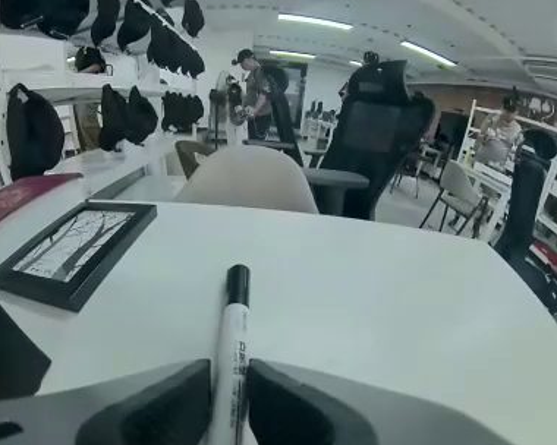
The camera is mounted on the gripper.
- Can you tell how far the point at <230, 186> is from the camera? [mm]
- 548 mm
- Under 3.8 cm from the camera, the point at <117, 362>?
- No
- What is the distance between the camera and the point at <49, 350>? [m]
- 0.074 m
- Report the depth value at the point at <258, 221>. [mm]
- 255 mm
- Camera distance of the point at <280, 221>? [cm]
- 26.3 cm
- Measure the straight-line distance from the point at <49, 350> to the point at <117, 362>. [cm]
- 5.0 cm
